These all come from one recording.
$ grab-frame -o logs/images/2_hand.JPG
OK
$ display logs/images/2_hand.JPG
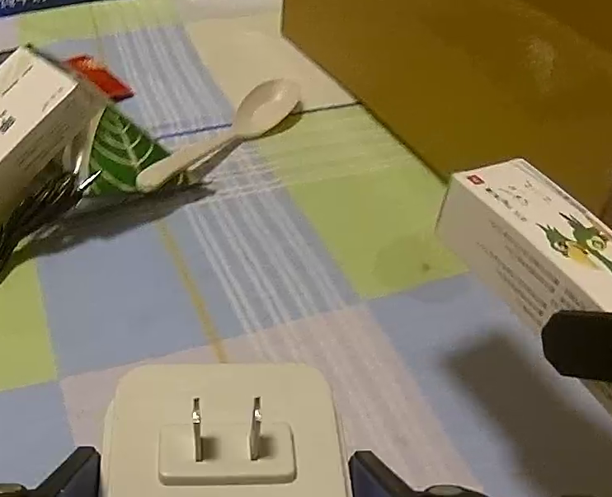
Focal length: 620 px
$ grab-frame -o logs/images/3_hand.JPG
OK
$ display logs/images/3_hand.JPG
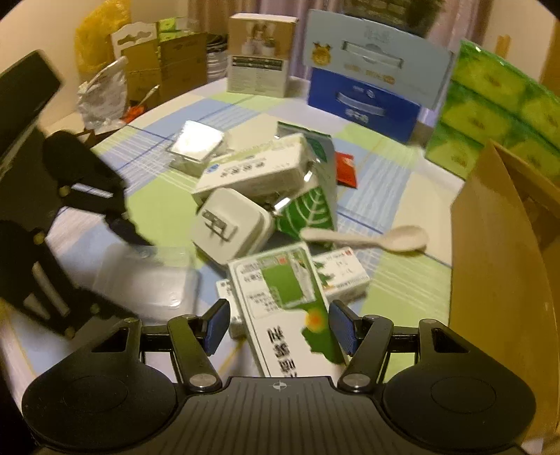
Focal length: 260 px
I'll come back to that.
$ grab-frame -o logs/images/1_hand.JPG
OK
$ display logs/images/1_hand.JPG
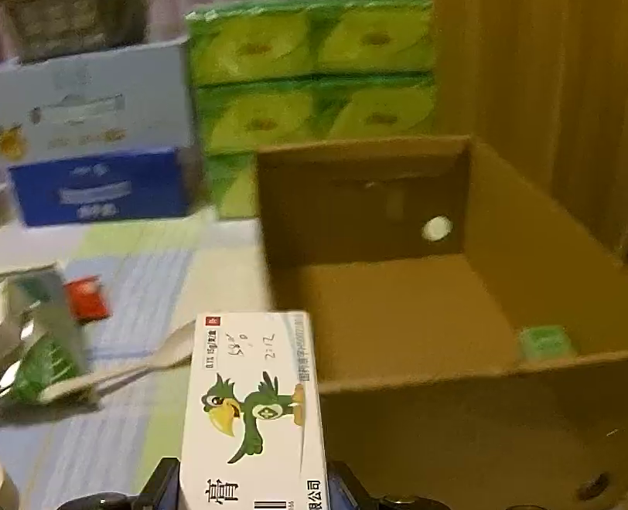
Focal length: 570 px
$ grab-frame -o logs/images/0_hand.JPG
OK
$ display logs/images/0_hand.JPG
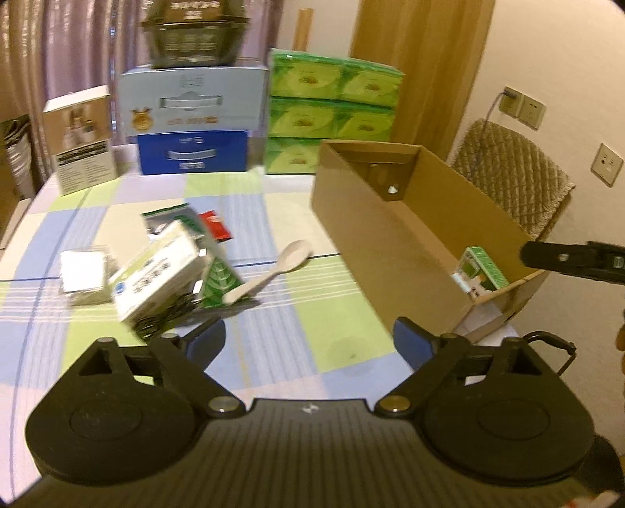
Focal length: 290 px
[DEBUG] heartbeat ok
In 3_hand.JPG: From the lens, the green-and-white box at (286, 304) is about 6.2 in away.
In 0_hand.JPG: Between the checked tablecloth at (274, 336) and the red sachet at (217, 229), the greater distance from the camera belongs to the red sachet.
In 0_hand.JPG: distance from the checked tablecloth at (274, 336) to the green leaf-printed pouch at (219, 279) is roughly 3.6 in
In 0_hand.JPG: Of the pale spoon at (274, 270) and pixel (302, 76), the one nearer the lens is the pale spoon at (274, 270).
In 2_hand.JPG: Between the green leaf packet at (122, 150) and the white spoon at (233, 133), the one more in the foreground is the green leaf packet.
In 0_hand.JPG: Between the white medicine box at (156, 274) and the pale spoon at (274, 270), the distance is 6.1 in.
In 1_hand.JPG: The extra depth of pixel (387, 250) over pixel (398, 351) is 4.7 in.
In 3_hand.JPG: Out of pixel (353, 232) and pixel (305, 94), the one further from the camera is pixel (305, 94).
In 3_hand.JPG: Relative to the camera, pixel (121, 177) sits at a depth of 7.4 in.
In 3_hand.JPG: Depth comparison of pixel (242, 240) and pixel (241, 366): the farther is pixel (242, 240).
